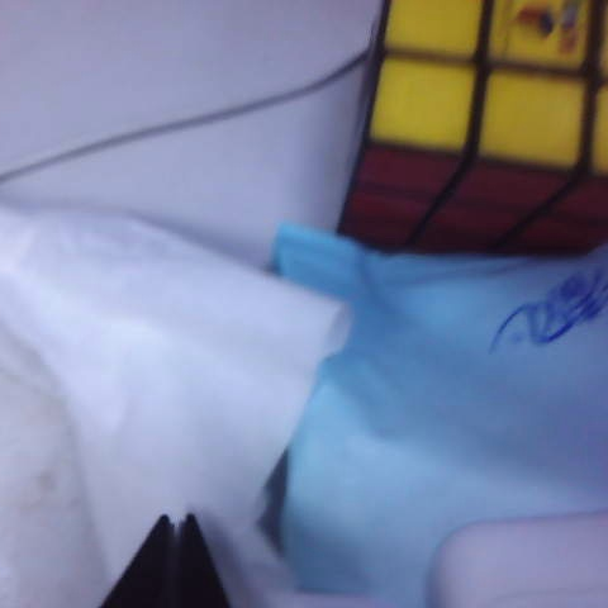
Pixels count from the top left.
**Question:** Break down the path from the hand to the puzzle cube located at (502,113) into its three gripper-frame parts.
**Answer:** right: 5.6 cm, then up: 5.7 cm, then forward: 4.4 cm

